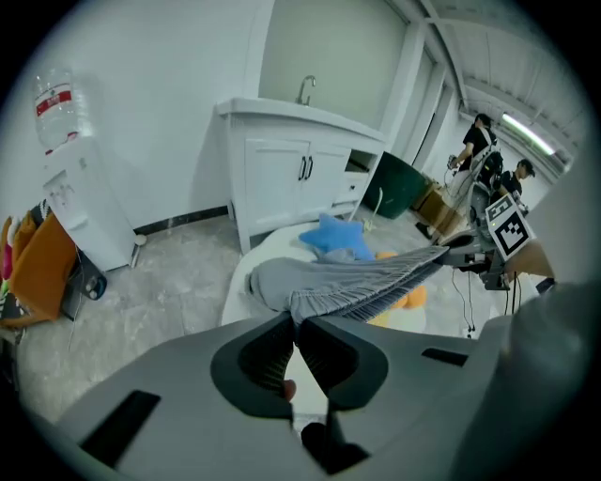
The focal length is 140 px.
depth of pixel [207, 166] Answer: Looks like 78.4 centimeters.
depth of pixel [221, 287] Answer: Looks like 69.7 centimeters.
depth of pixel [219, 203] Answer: Looks like 101.7 centimeters.
